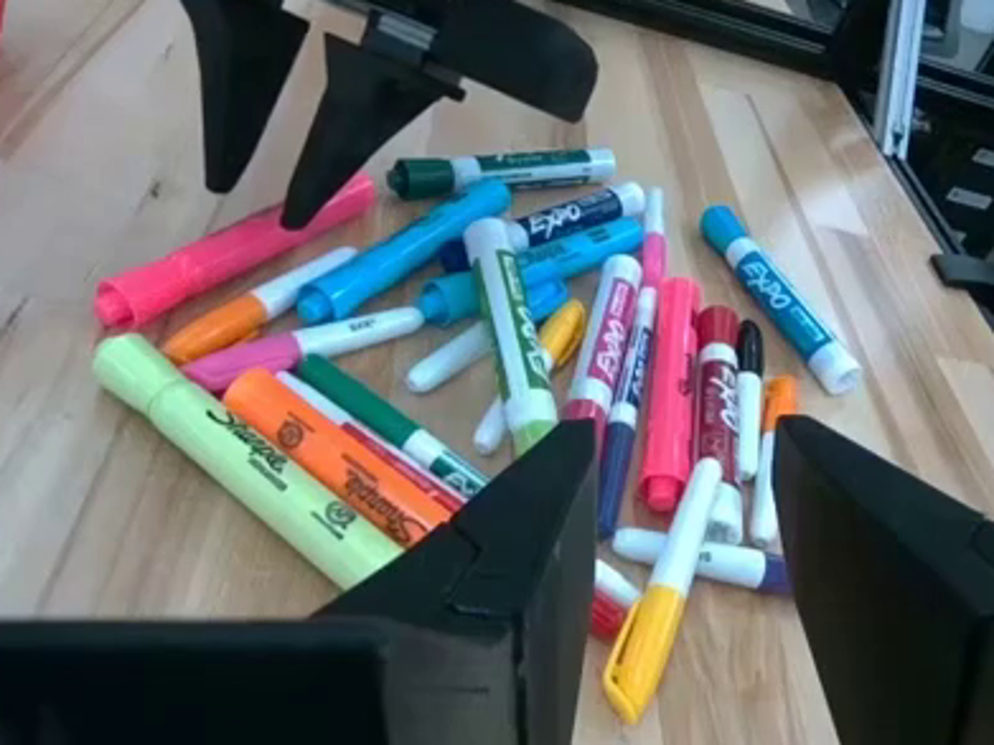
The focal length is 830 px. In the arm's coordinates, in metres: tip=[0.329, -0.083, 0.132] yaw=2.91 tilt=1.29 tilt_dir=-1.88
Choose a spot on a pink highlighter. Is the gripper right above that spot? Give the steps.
Pink highlighter: at (217, 265)
Spot straight below the gripper: below the picture
Error right in the picture ≈ -0.125 m
Error up in the picture ≈ 0.165 m
Picture right, in the arm's axes = (cos(yaw), sin(yaw)) = (cos(2.91), sin(2.91)) = (-0.973, 0.230)
Picture up, in the arm's axes = (-sin(yaw), cos(yaw)) = (-0.230, -0.973)
Move = error right * picture right + error up * picture up = -0.125 * (-0.973, 0.230) + 0.165 * (-0.230, -0.973) = (0.084, -0.189) m
Target = tip + move = (0.329, -0.083) + (0.084, -0.189) = (0.413, -0.272) m
Length of the move = sqrt(0.084^2 + (-0.189)^2) = 0.207 m
Lined up (within 0.02 m)? 0.207 >= 0.02, so no
